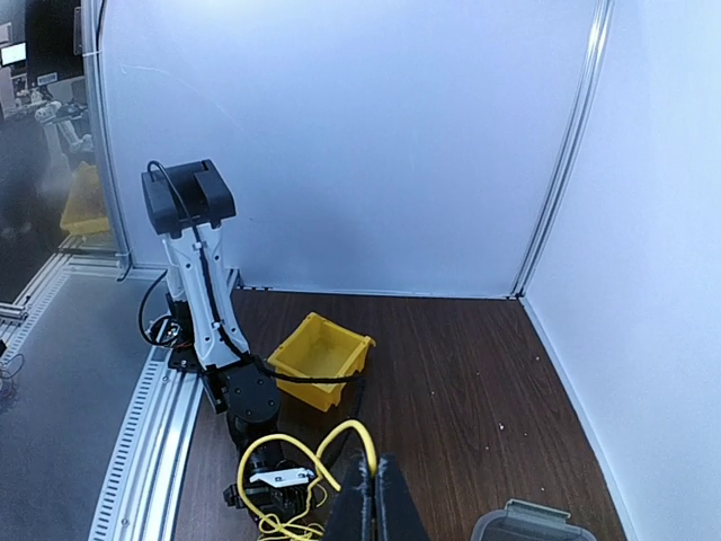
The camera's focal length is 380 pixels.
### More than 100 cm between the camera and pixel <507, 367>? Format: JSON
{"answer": false}

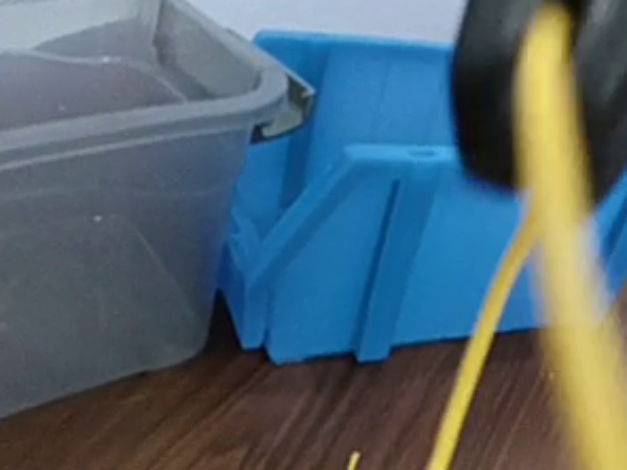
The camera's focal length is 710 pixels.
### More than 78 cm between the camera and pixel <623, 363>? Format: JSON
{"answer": false}

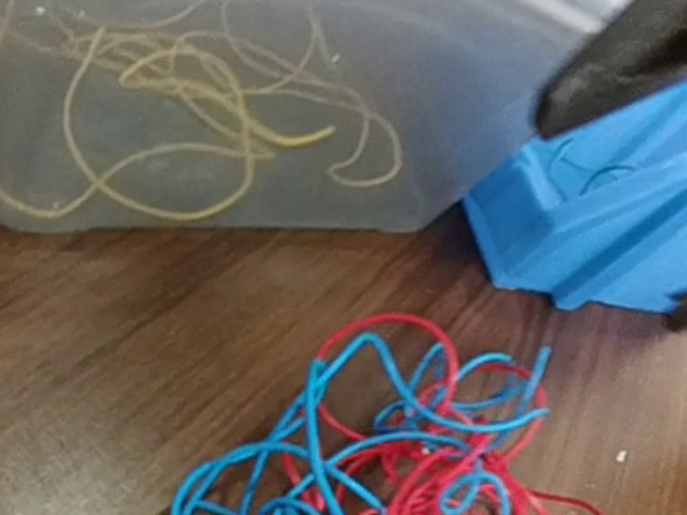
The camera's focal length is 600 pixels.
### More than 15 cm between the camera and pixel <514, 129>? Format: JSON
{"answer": true}

